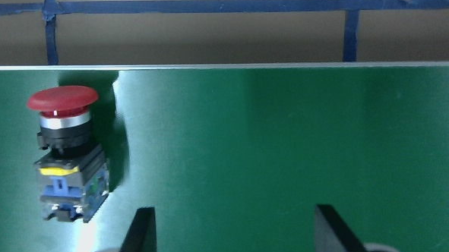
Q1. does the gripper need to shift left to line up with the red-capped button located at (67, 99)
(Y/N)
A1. Y

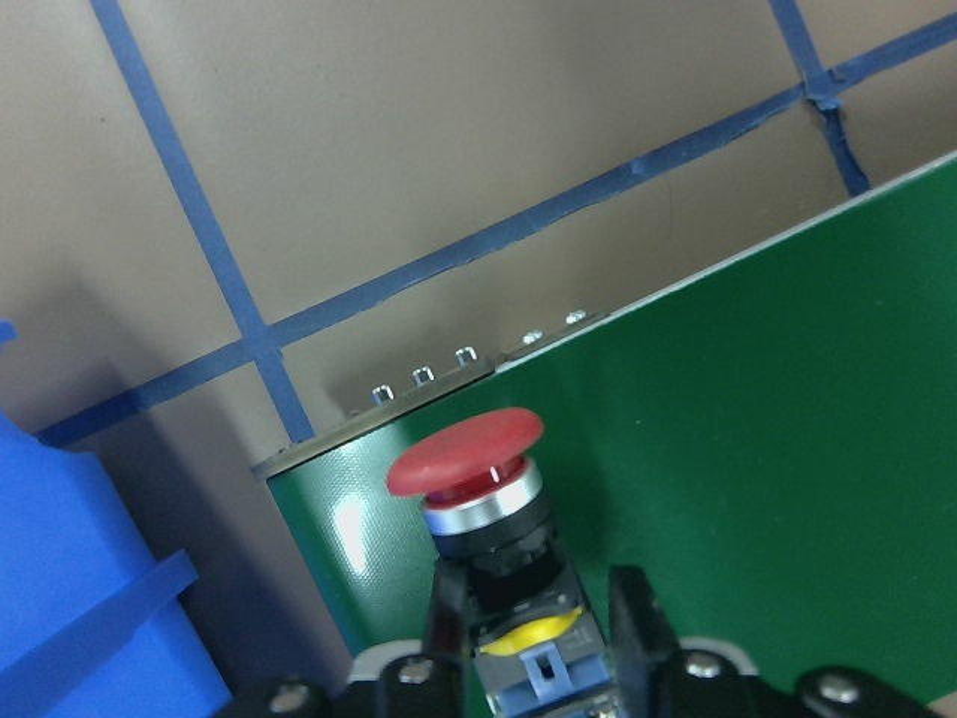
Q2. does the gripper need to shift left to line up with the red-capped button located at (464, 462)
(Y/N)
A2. Y

